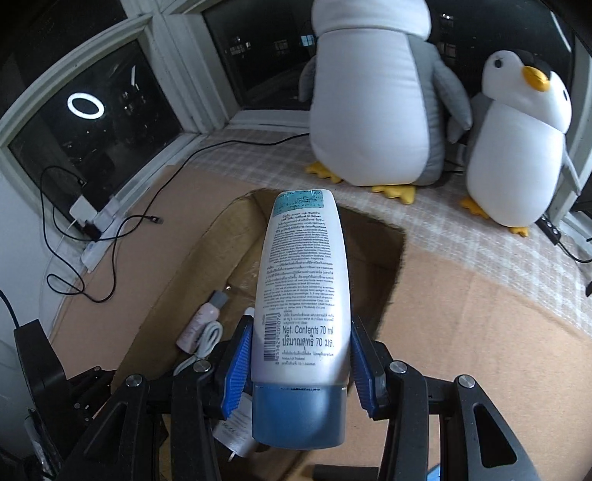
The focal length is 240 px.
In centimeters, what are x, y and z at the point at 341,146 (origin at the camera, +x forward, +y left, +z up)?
(25.2, -5.1, 10.8)

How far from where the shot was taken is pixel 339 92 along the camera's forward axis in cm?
21.3

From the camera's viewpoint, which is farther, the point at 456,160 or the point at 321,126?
the point at 456,160

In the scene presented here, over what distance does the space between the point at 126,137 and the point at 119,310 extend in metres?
0.389

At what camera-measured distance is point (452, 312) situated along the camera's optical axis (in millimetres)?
178

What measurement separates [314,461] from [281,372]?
13.2 centimetres

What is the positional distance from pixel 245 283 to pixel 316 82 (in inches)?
9.67

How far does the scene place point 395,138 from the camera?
21.3 centimetres

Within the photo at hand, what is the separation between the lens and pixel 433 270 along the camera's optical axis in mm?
207

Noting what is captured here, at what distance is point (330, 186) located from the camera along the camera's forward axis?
312 millimetres

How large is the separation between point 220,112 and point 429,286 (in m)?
0.560

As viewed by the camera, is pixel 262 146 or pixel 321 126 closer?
pixel 321 126

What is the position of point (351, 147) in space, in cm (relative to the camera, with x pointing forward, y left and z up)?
(24.4, -6.0, 10.4)

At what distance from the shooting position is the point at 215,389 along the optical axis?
65mm

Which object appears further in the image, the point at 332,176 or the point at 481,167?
the point at 332,176

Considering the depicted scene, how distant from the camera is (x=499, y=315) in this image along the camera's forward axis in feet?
0.522

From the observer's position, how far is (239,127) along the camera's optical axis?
49.8 cm

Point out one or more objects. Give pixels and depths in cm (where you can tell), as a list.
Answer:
- white lotion bottle (304, 285): 10.3 cm
- black cylinder (344, 474)
- box (206, 254): 21.8 cm
